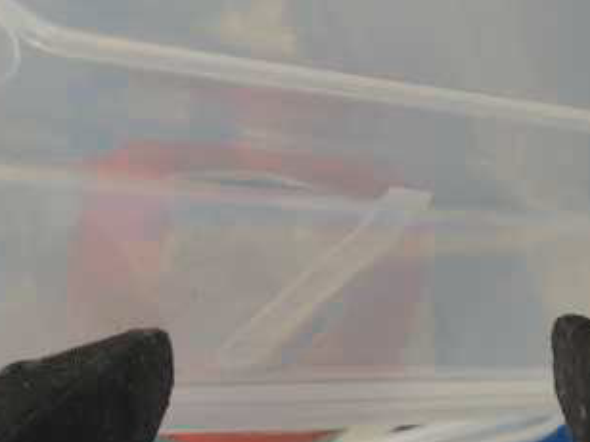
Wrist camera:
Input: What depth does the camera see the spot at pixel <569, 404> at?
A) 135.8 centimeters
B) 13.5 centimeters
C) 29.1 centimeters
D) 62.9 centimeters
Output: B)
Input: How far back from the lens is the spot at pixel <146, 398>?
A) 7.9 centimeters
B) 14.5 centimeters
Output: B)
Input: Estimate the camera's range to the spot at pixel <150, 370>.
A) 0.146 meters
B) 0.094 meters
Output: A)
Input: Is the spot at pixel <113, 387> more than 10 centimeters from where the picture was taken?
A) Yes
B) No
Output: A)
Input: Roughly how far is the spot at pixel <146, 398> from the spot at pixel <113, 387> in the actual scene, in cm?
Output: 1.4 centimeters.
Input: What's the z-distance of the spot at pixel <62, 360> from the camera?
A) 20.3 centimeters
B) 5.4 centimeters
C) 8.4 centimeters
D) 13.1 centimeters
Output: D)
